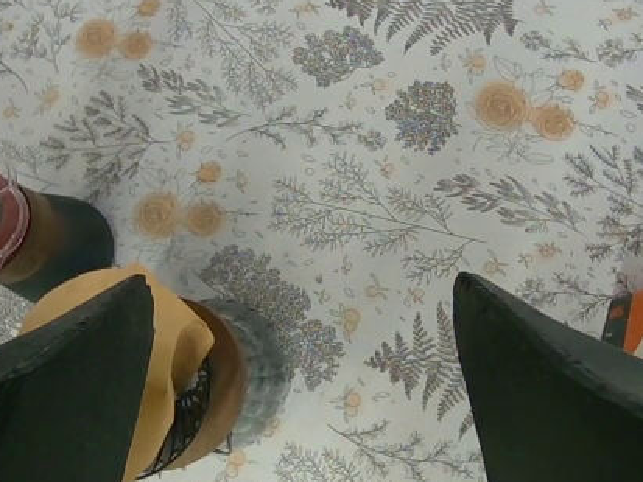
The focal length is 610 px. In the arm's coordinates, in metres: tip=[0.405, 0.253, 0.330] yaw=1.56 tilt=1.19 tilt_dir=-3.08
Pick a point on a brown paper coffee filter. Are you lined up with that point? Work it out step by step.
Brown paper coffee filter: pixel (184, 339)
Where the gripper would land if lowered straight down: (378, 370)
Offset right in the picture ≈ -0.079 m
Offset up in the picture ≈ 0.004 m
Picture right, in the arm's axes = (cos(yaw), sin(yaw)) = (cos(1.56), sin(1.56)) = (0.011, 1.000)
Picture up, in the arm's axes = (-sin(yaw), cos(yaw)) = (-1.000, 0.011)
Move = offset right × picture right + offset up × picture up = -0.079 × (0.011, 1.000) + 0.004 × (-1.000, 0.011) = (-0.005, -0.079) m
Target = tip + move = (0.405, 0.253) + (-0.005, -0.079) = (0.400, 0.174) m
Distance to move = √((-0.005)² + (-0.079)²) = 0.079 m
Lined up (within 0.02 m)? 0.079 ≥ 0.02, so no
